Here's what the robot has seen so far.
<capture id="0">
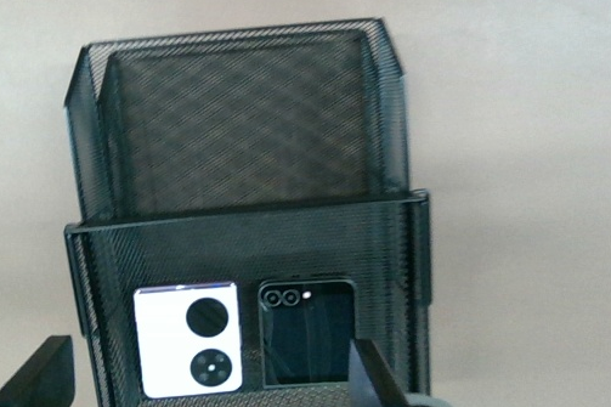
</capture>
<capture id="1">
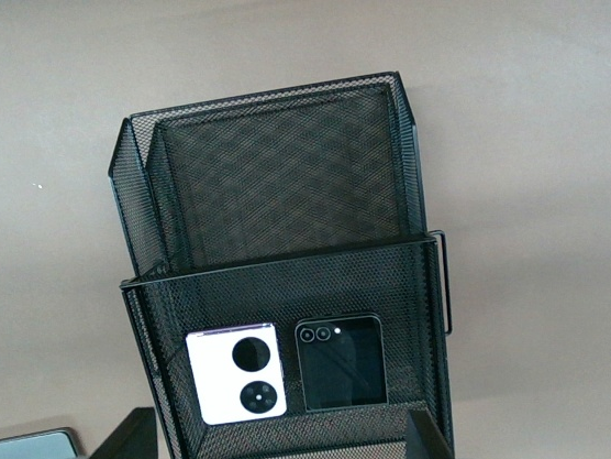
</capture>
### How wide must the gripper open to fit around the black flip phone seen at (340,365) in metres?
0.069

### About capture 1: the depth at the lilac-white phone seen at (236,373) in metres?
0.355

